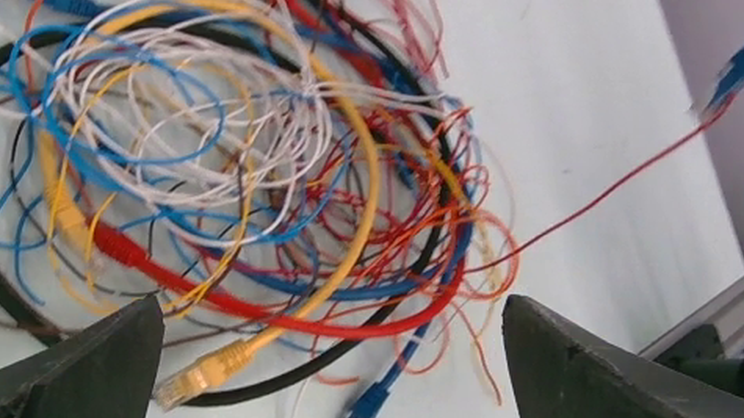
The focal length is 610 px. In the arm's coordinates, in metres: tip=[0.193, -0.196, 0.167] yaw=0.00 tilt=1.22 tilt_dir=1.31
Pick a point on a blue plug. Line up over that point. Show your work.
Blue plug: pixel (364, 415)
Where the gripper would land: (138, 353)
Offset right in the picture ≈ 0.122 m
Offset up in the picture ≈ -0.030 m
Picture right, in the arm's axes = (cos(yaw), sin(yaw)) = (cos(0.00), sin(0.00)) = (1.000, 0.000)
Picture up, in the arm's axes = (-sin(yaw), cos(yaw)) = (0.000, 1.000)
Move = offset right × picture right + offset up × picture up = 0.122 × (1.000, 0.000) + (-0.030) × (0.000, 1.000) = (0.122, -0.030) m
Target = tip + move = (0.193, -0.196) + (0.122, -0.030) = (0.315, -0.226) m
Length of the move = √(0.122² + (-0.030)²) = 0.126 m
Already lined up (within 0.02 m)? 0.126 ≥ 0.02, so no
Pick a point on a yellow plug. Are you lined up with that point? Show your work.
Yellow plug: pixel (195, 376)
Where the gripper would land: (138, 353)
Offset right in the picture ≈ 0.018 m
Offset up in the picture ≈ -0.011 m
Picture right, in the arm's axes = (cos(yaw), sin(yaw)) = (cos(0.00), sin(0.00)) = (1.000, 0.000)
Picture up, in the arm's axes = (-sin(yaw), cos(yaw)) = (0.000, 1.000)
Move = offset right × picture right + offset up × picture up = 0.018 × (1.000, 0.000) + (-0.011) × (0.000, 1.000) = (0.018, -0.011) m
Target = tip + move = (0.193, -0.196) + (0.018, -0.011) = (0.211, -0.207) m
Length of the move = √(0.018² + (-0.011)²) = 0.021 m
Lined up (within 0.02 m)? 0.021 ≥ 0.02, so no
